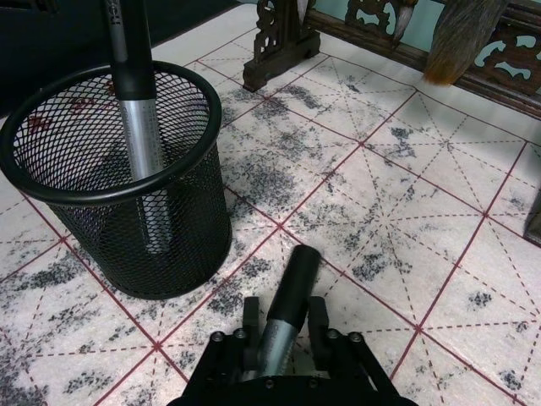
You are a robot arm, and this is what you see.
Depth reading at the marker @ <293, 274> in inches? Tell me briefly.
Looks like 7.3 inches.
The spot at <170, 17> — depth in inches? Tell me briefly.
Estimated at 15.6 inches.
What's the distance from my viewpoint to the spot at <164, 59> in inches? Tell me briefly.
Looks like 13.4 inches.
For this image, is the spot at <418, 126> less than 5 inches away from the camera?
No.
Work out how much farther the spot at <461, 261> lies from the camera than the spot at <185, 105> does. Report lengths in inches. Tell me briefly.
Roughly 1.2 inches.
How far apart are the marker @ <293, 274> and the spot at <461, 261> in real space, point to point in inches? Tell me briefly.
My estimate is 4.2 inches.
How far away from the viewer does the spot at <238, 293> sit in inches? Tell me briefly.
Depth: 7.5 inches.
